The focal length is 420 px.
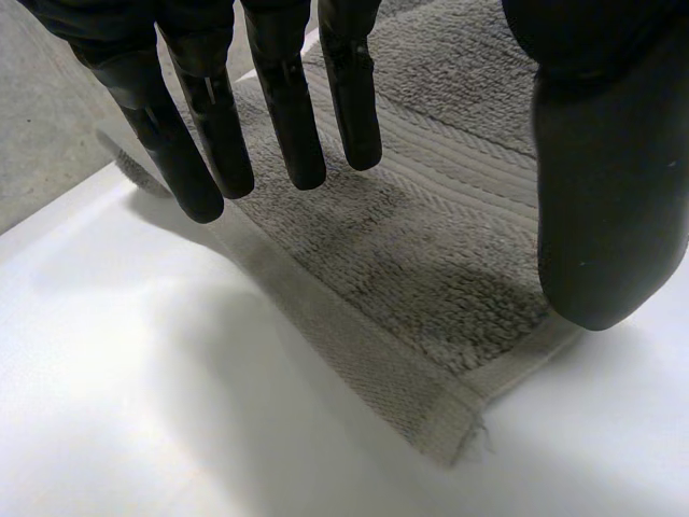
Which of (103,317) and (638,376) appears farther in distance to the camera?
(103,317)

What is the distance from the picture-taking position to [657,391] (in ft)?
0.481

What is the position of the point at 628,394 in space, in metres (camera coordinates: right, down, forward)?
(0.100, 0.047, 0.148)

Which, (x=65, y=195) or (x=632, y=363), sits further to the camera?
(x=65, y=195)

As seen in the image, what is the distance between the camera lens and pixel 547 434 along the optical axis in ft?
0.477

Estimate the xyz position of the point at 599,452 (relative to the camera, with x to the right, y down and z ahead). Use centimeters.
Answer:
(8.3, 6.3, 13.7)

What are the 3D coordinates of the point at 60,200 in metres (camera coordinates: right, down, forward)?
(-0.347, -0.075, 0.510)

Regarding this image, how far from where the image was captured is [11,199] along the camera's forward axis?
0.505 m

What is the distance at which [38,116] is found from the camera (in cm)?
50.9

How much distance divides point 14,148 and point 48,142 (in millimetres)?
36

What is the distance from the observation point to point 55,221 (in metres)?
0.436

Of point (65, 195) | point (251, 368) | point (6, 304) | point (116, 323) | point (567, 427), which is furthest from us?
point (65, 195)

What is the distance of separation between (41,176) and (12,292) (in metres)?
0.261

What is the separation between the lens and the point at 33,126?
0.508 meters

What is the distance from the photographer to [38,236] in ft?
1.355

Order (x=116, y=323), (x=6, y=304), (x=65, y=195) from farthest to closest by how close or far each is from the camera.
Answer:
(x=65, y=195) → (x=6, y=304) → (x=116, y=323)

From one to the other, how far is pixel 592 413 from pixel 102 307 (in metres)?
0.267

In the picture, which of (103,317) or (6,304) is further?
(6,304)

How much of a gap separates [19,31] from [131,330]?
467 mm

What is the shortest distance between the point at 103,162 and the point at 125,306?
398mm

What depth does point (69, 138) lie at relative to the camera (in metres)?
0.535

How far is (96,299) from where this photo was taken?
0.273 metres

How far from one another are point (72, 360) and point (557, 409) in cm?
24.5
